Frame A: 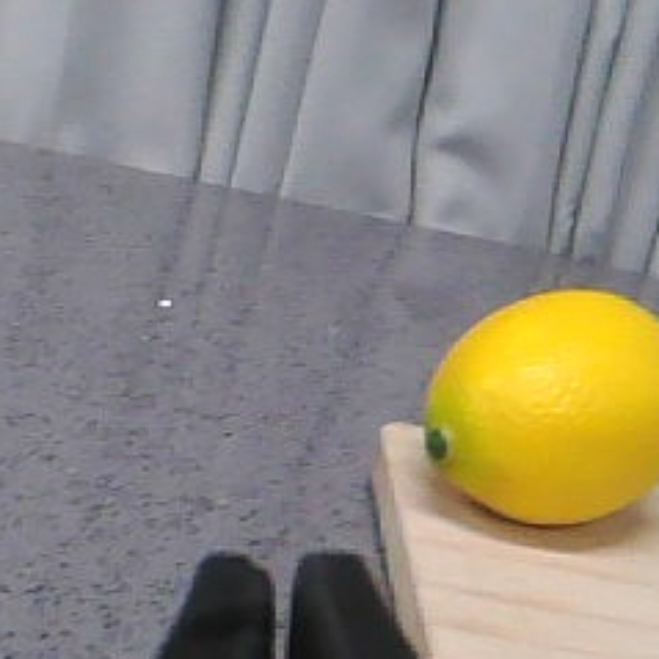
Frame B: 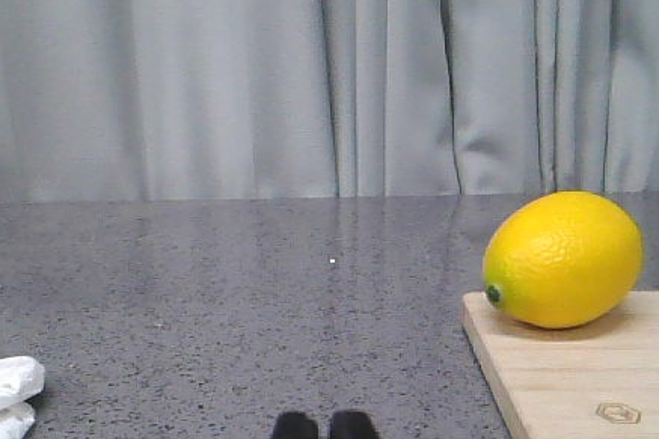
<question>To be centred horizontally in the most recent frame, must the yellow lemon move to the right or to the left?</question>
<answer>left</answer>
